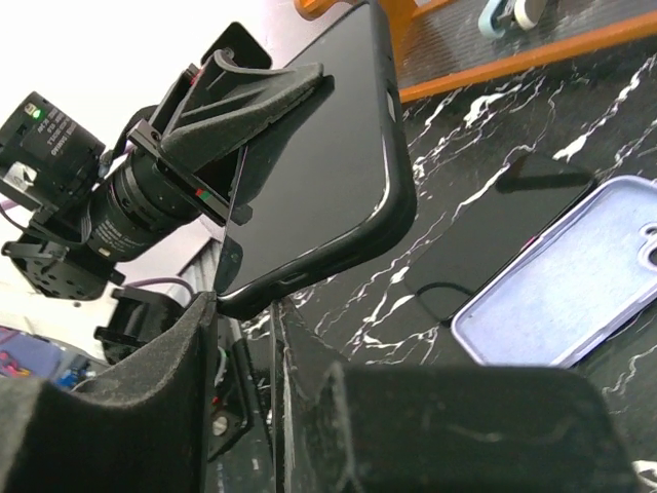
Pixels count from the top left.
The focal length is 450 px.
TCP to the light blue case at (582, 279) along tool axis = 3.0 inches
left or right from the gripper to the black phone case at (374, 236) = right
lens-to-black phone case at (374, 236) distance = 4.3 inches
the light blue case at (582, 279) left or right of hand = right
